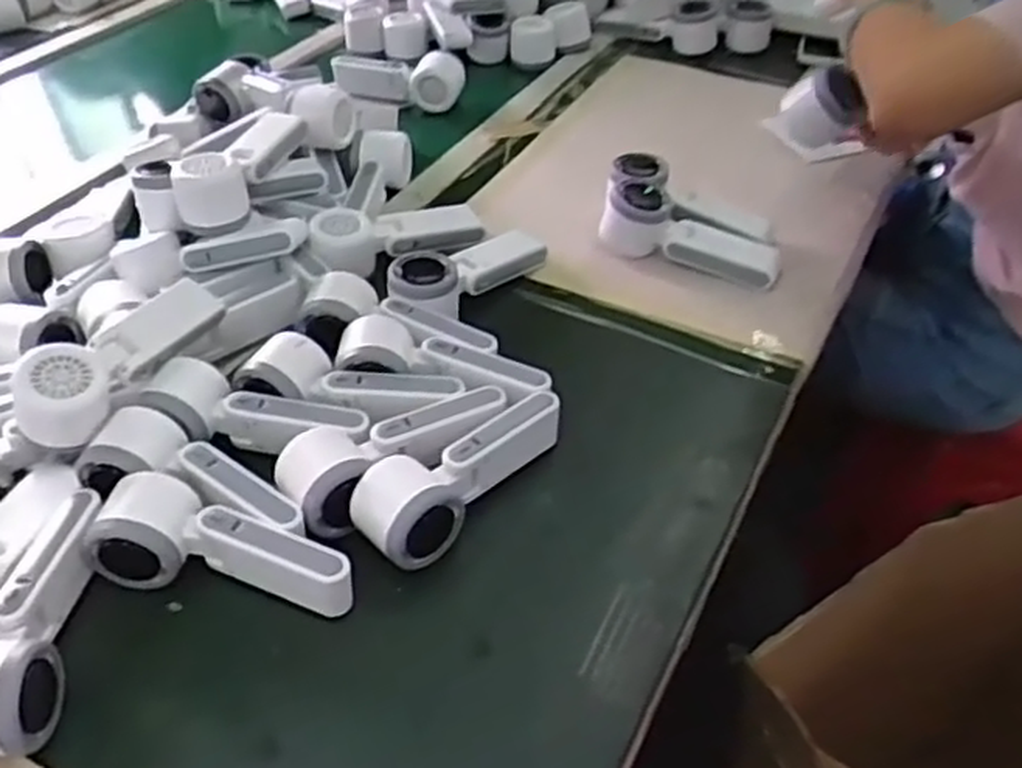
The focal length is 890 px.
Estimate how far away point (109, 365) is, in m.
0.61
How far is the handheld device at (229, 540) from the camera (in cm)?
55.0
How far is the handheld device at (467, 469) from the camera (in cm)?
60.3
